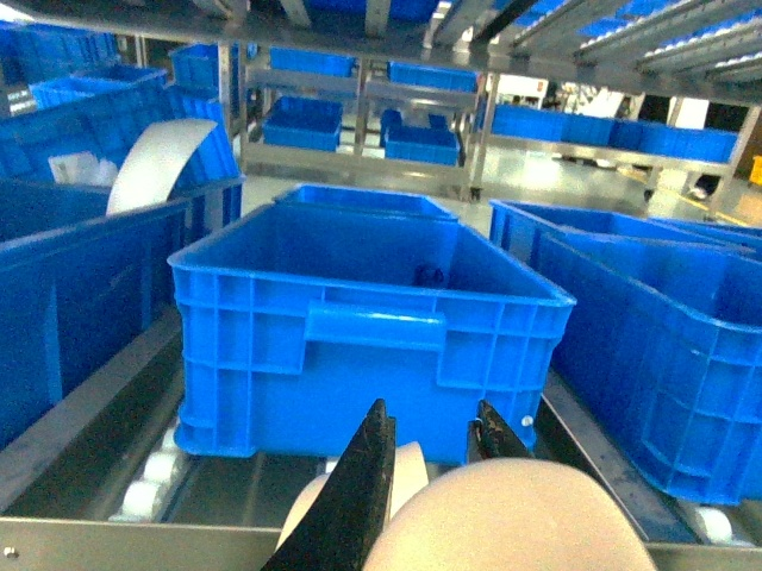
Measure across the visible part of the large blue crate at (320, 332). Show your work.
Physical size ~ 29.1 cm
Endpoints: (184, 328), (558, 339)
Size in pixels = sqrt((558 - 184)**2 + (339 - 328)**2) = 374 px
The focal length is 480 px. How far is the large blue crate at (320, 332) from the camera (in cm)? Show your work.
Distance from the camera = focal length * physical size / size in pixels = 480 * 29.1 / 374 = 37.3 cm
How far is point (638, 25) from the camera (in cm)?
80.9
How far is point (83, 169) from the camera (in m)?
0.720
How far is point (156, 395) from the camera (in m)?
0.508
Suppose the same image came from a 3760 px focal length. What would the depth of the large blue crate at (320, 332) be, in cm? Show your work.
Distance from the camera = focal length * physical size / size in pixels = 3760 * 29.1 / 374 = 292.6 cm
